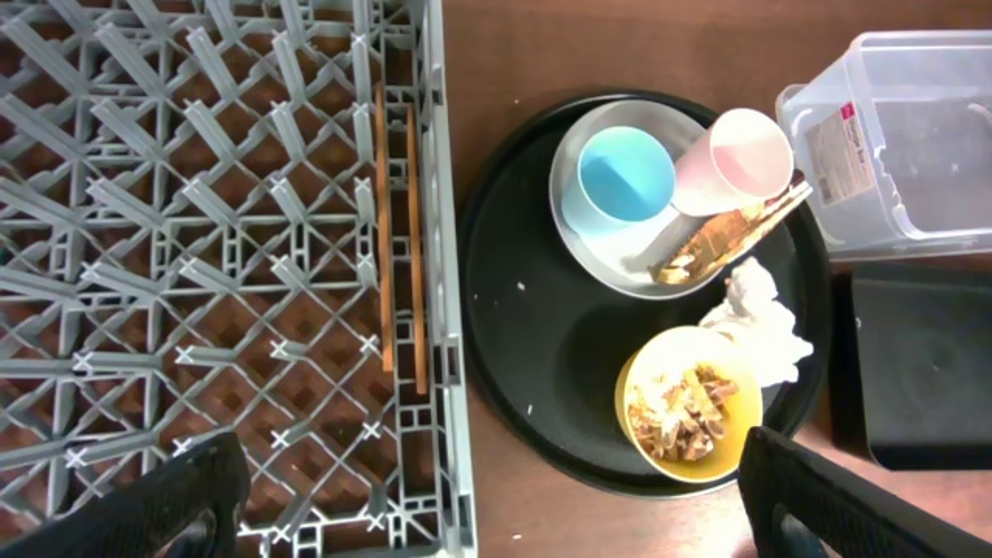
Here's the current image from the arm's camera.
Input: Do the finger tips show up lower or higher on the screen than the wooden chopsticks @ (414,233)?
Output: lower
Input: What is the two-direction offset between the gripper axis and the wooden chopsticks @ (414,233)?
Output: left by 6.6cm and down by 7.3cm
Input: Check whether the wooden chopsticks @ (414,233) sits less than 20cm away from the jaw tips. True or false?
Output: false
